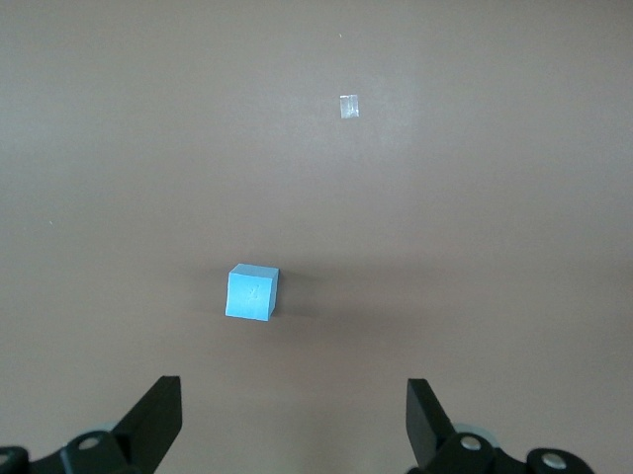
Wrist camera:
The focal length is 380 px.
the point at (578, 342) distance to camera: 561 mm
measured distance the point at (531, 147) to the point at (309, 394): 483 mm
the point at (312, 271) distance to camera: 562 mm
